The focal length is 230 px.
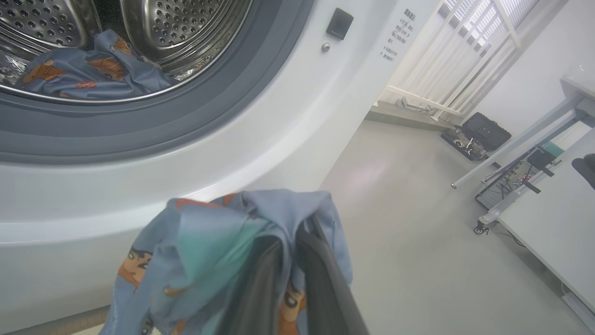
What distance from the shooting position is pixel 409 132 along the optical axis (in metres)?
1.815

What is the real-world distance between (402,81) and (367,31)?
5.741 feet

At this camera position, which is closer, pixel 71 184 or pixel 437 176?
pixel 71 184

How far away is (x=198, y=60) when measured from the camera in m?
0.489

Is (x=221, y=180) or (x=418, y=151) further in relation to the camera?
(x=418, y=151)

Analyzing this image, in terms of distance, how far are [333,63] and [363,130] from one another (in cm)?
127.7

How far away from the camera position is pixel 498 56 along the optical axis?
1821mm

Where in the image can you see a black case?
(483, 132)

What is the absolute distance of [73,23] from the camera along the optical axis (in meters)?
0.368

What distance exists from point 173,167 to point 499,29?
2420 millimetres

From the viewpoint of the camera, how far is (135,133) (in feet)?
0.664

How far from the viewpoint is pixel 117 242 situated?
0.248 metres

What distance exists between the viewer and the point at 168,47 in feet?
1.523

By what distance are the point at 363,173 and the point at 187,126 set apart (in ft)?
3.012

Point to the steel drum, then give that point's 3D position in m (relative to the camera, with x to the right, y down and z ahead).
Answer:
[186,28], at (-0.222, -0.308, 0.458)

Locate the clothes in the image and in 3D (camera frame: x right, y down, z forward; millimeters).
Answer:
[88,69], at (-250, -133, 267)

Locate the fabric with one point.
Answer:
[219, 242]

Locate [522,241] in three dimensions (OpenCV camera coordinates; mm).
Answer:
(1206, 332, 1145)

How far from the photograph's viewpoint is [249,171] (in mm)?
284

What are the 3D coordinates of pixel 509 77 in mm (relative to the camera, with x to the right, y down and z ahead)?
(1908, -894, 1918)

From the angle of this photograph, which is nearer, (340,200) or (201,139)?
(201,139)

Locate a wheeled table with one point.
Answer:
(548, 204)
